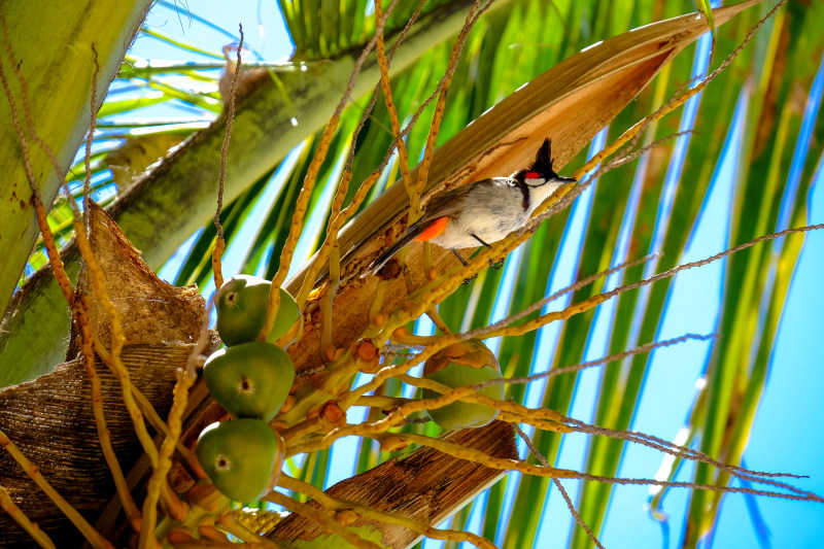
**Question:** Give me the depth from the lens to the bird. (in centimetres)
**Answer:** It's roughly 103.9 cm from the lens.

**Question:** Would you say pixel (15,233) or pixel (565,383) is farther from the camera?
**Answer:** Pixel (565,383) is more distant.

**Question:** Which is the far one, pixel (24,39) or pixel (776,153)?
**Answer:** Pixel (776,153), I'd say.

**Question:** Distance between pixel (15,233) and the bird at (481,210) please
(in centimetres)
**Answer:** Best guess: 48.8 cm.

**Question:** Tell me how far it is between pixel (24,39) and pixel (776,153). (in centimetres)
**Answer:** approx 53.4 cm

